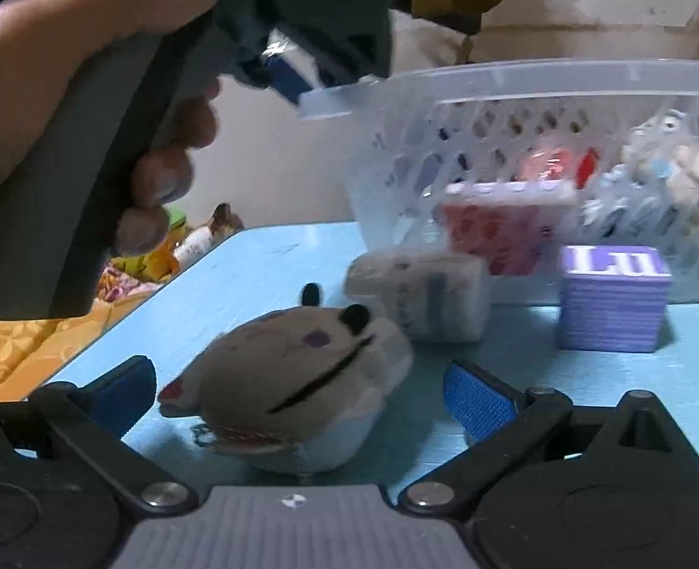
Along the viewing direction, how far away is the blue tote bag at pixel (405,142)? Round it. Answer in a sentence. I'd need a view that shows the blue tote bag, and this one doesn't.
Work out how far the spot at pixel (593,379) is from the spot at pixel (415,261). Round it. Answer in a sentence. My estimate is 0.10 metres.
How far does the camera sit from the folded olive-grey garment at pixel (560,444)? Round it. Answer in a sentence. I'd need a view that shows the folded olive-grey garment, and this one doesn't.
Taking depth into account, what's the distance between the spot at pixel (392,303) and the rounded grey plush toy at pixel (300,383)? Round it. Tell me briefly. Close to 0.09 metres.
